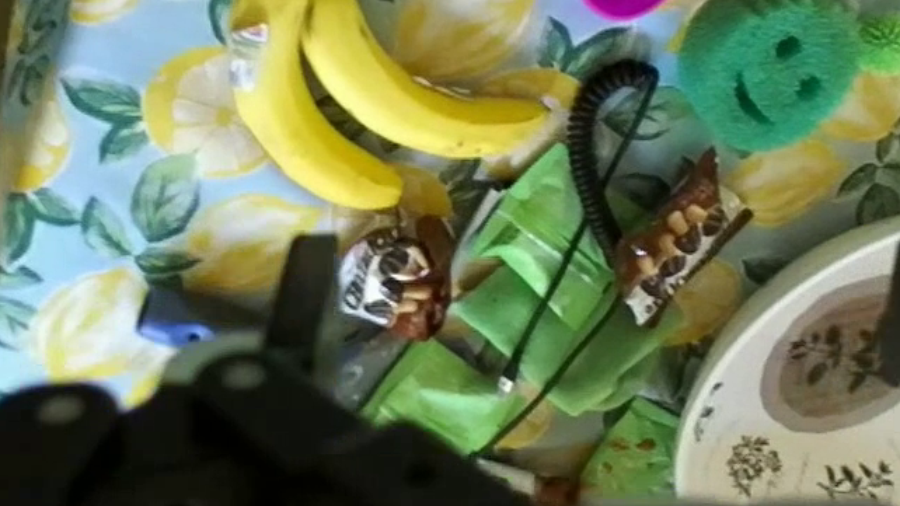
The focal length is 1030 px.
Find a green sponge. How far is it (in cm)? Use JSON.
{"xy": [768, 51], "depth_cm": 56.3}
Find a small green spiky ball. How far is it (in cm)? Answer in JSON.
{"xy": [888, 30], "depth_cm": 60.4}
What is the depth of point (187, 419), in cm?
11.3
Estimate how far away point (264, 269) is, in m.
0.61
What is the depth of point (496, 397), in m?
0.67
